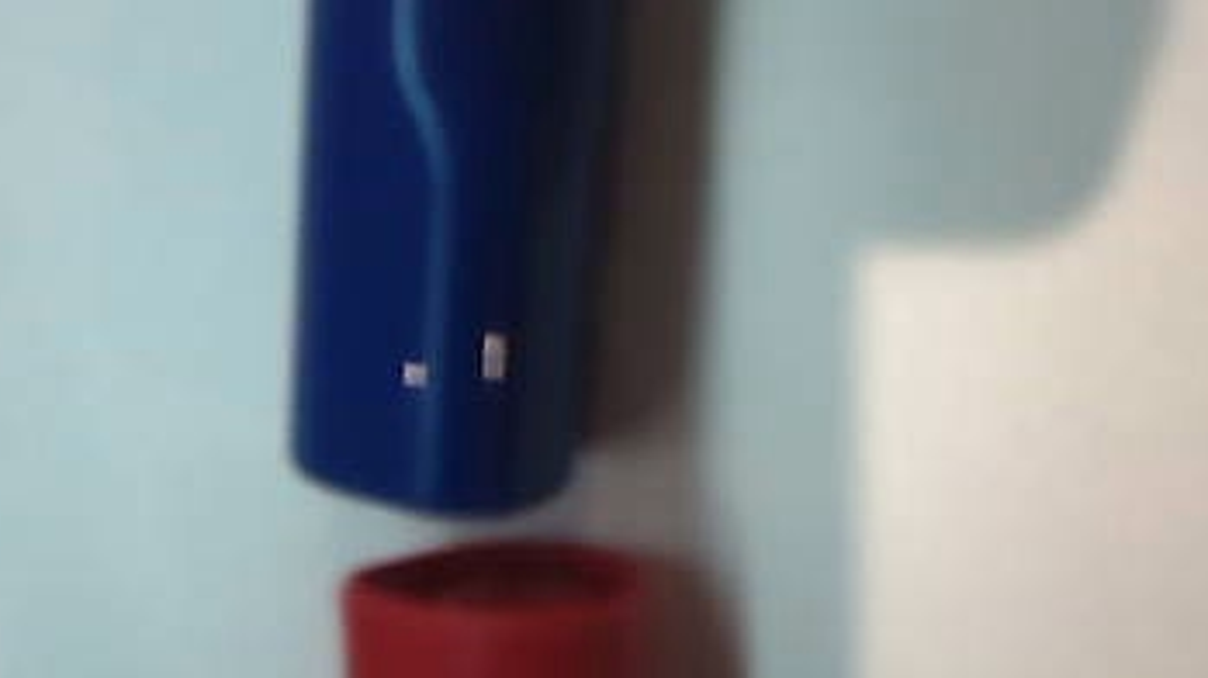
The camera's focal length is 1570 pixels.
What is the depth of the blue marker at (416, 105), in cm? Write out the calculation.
Actual size ≈ 1.4 cm
Edges: (310, 99), (603, 117)
Apparent size = √((603 − 310)² + (117 − 99)²) = 294 px
Distance from the camera = focal length × actual size / apparent size = 1570 × 1.4 / 294 = 7.5 cm
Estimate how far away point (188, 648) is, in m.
0.09
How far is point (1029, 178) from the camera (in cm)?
8.4
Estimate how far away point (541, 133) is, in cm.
7.3
